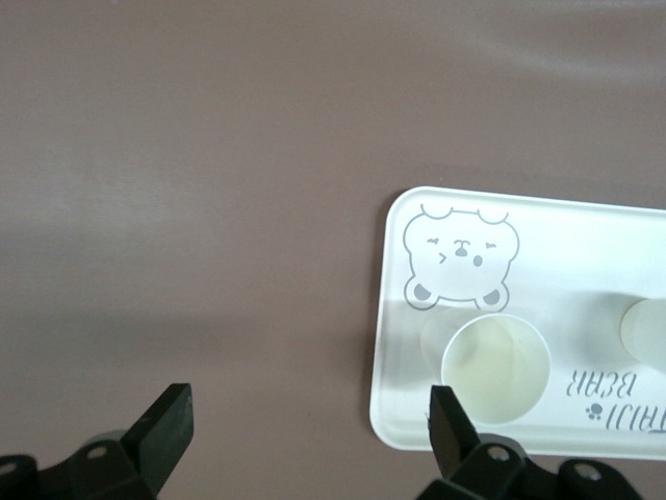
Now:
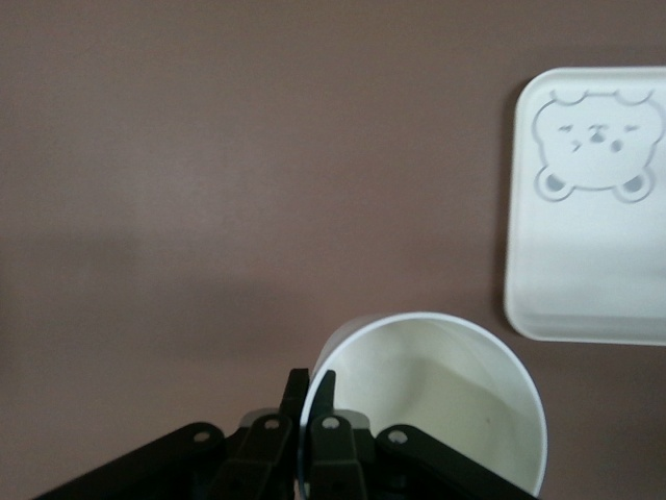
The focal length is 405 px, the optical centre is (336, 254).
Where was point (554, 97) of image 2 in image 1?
[422, 210]
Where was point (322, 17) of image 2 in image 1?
[200, 106]
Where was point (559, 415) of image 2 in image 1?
out of view
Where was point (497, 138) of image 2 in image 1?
[370, 244]
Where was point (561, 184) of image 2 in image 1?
[427, 294]
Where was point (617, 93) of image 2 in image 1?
[479, 212]
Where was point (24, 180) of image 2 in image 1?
out of view
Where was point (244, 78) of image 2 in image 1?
[110, 159]
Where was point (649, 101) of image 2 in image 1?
[506, 222]
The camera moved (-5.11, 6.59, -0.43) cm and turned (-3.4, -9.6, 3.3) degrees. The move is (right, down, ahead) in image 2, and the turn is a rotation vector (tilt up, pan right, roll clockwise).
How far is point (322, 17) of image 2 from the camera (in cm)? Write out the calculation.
Same point in image 1: (200, 106)
Lens distortion: small
Corrected for the turn = (200, 106) rotated by (3.4, 9.6, -3.3) degrees = (261, 91)
Shift in y = 91 - 17 = 74 px
Pixels from centre = 91 - 254 = -163 px
Depth = (focal length * move down - pixels from centre * move ahead) / shift = (405 * 6.59 - (-163) * (-0.43)) / 74 = (2668.95 - 70.09) / 74 = 2598.86 / 74 = 35.1 cm
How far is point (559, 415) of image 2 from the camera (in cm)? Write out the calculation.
Same point in image 1: out of view, so can't triangulate
Depth by eye: about 35.4 cm
